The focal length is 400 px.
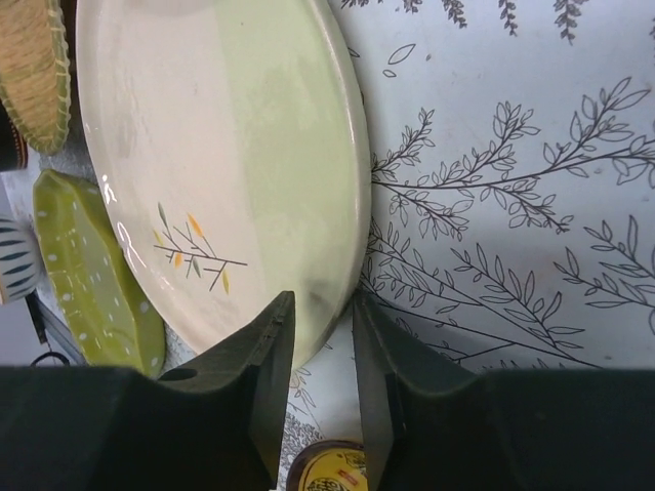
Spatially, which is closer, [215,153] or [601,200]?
[601,200]

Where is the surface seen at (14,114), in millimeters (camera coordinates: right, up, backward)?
(-249, 105, -318)

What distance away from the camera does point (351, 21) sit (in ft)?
0.399

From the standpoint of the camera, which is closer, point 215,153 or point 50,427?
point 50,427

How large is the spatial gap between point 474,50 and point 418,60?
0.051ft

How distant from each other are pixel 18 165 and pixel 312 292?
0.415 metres

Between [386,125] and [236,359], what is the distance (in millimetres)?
81

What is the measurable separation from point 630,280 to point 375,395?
66 millimetres

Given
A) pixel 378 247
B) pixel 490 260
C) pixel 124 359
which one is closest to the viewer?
pixel 490 260

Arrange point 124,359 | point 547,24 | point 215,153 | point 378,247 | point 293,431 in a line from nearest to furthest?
point 547,24, point 378,247, point 215,153, point 293,431, point 124,359

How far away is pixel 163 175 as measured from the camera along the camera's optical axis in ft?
0.685

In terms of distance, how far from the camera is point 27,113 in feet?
1.020

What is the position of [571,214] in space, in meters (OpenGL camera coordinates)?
(0.059, 0.007, -0.097)

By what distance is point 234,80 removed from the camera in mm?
154

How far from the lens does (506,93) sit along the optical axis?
99 millimetres

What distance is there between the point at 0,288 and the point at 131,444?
0.542 metres

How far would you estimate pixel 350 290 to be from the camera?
14.5 centimetres

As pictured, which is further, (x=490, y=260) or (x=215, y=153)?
(x=215, y=153)

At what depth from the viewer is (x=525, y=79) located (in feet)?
0.314

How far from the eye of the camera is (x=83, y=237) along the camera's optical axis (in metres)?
0.326

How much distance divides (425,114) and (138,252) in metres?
0.206

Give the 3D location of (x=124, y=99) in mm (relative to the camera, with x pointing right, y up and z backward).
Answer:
(-108, 78, -214)

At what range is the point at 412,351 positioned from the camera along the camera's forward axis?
90mm
